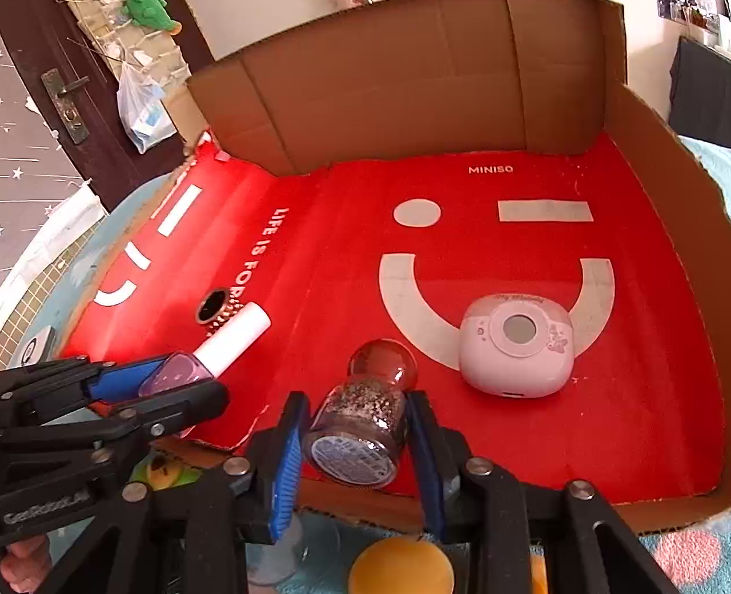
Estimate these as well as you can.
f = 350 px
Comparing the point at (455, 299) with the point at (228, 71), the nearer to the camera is the point at (455, 299).
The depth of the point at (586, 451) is 11.2cm.
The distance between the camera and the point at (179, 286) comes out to 23.9cm.
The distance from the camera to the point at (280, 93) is 25.6cm.
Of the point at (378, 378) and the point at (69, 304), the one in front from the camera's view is the point at (378, 378).
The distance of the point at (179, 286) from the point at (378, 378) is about 19.6cm.
